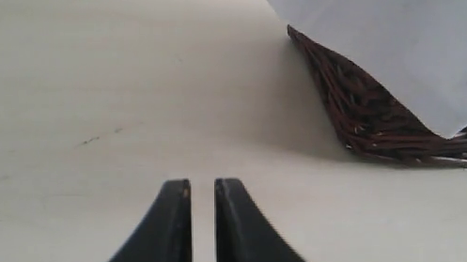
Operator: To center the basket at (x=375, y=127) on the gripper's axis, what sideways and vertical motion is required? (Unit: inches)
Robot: Move 5.7 inches to the right and 3.6 inches down.
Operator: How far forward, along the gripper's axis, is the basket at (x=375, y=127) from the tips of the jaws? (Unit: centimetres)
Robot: Around 24.7 centimetres to go.
